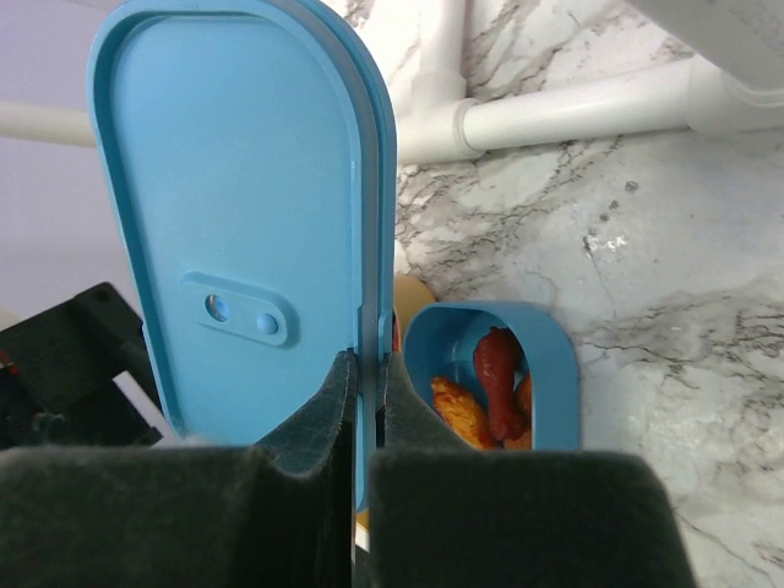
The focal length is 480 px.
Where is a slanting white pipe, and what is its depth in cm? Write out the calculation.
Position in the image: (22, 121)
Endpoints: (44, 141), (49, 106)
Apparent size = √((49 − 44)² + (141 − 106)²) = 35 px
True size ≈ 2.4 cm
Distance = focal length × true size / apparent size = 480 × 2.4 / 35 = 32.9 cm
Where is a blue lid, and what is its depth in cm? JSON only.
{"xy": [243, 123], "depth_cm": 13.1}
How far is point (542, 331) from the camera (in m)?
0.243
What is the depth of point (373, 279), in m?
0.133
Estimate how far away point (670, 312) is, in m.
0.216
